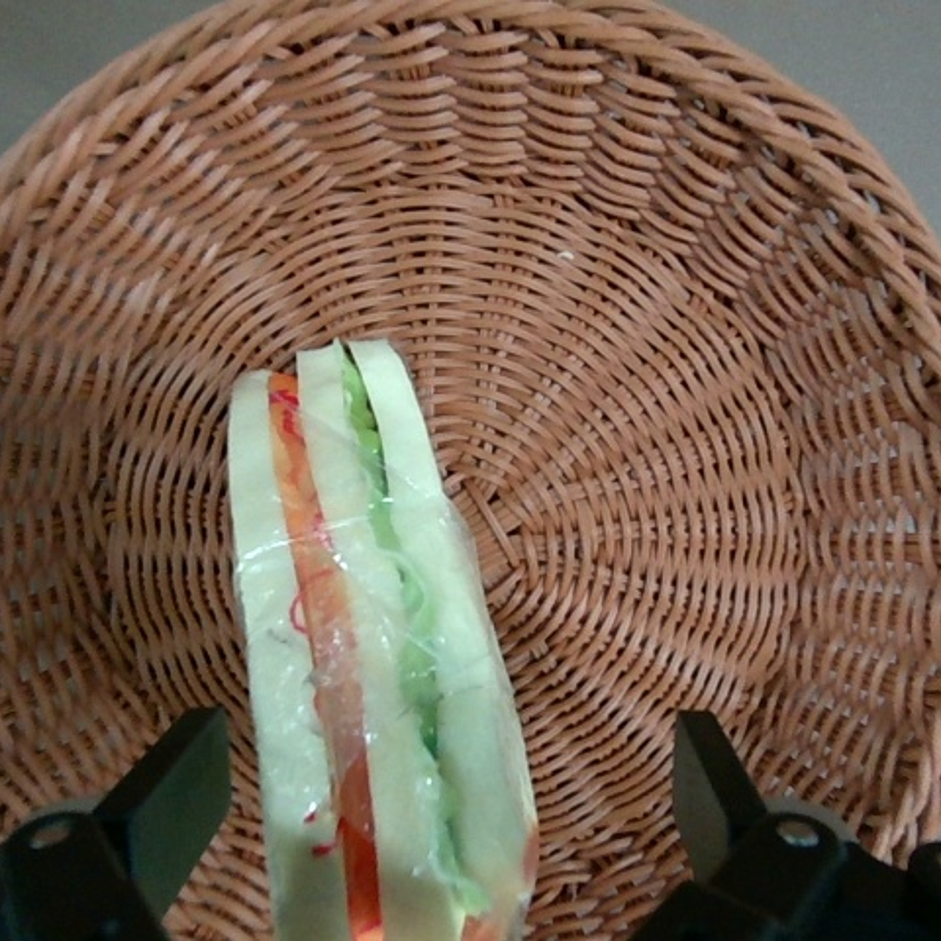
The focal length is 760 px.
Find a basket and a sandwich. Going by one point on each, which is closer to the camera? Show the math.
Basket: at (722, 391), depth ~ 22.8 cm
Sandwich: at (381, 667), depth ~ 14.7 cm
Compare the depths: 14.7 < 22.8
Closer: sandwich
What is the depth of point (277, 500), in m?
0.164
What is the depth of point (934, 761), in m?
0.193
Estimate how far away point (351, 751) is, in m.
0.139
